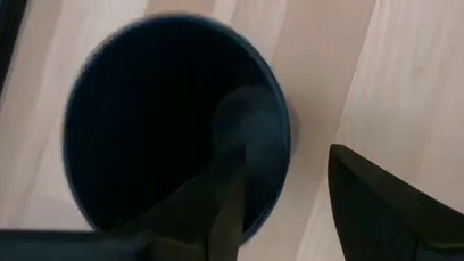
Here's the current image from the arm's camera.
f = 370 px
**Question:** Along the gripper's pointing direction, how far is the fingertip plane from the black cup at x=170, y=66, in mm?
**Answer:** 50 mm in the pointing direction.

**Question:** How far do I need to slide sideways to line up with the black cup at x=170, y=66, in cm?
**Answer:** Just about 4.4 cm left.

